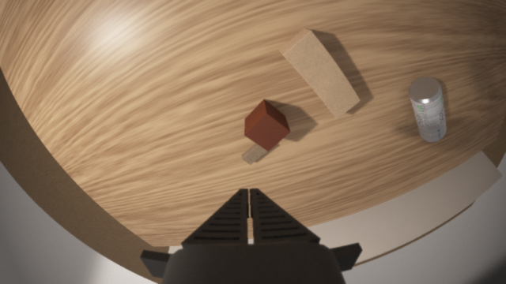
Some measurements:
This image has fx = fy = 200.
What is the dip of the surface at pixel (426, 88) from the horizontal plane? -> 90 deg.
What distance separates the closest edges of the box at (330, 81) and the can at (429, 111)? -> 114 mm.
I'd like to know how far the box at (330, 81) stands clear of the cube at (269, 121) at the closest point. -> 61 mm.
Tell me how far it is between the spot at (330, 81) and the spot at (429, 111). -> 198 mm.
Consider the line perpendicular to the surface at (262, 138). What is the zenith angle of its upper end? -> 0 deg.
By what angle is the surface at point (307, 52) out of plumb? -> 90 deg.
